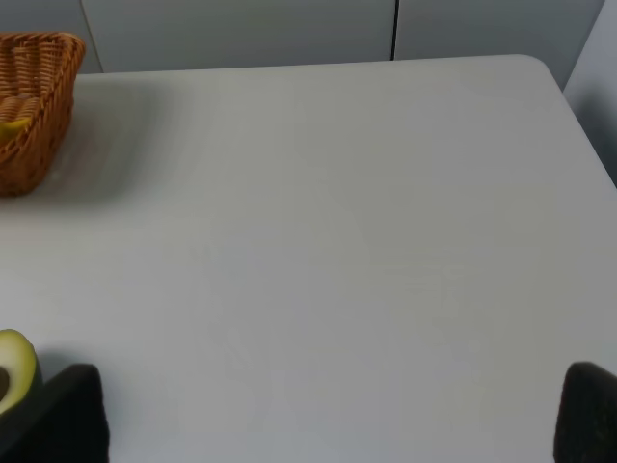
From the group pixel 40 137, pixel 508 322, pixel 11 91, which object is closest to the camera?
pixel 508 322

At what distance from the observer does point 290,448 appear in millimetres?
373

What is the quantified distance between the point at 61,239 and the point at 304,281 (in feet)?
0.681

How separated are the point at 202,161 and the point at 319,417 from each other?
0.280m

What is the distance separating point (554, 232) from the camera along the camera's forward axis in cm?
49.7

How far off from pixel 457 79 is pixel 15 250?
0.475 m

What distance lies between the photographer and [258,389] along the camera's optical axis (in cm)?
40.0

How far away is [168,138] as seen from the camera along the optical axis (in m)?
0.587

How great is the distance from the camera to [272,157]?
1.854 ft

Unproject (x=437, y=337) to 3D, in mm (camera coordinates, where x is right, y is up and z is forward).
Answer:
(92, -75, 428)

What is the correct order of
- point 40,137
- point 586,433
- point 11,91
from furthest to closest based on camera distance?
point 11,91 → point 40,137 → point 586,433

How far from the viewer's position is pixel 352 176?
54.7 cm

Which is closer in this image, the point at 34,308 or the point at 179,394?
the point at 179,394

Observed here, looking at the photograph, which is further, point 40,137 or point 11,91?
point 11,91

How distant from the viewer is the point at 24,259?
47.8 cm

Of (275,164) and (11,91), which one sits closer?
(275,164)

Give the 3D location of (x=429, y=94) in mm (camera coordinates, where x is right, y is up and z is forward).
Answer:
(128, 150, 637)

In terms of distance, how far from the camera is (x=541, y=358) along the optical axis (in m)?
0.415

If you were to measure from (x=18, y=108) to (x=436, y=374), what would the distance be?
483 millimetres

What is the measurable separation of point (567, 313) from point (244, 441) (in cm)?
25.3

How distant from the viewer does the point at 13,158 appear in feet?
1.583

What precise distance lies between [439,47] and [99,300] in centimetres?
63.5

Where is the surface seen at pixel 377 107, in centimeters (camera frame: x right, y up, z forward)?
(7.0, 13.3, 62.1)
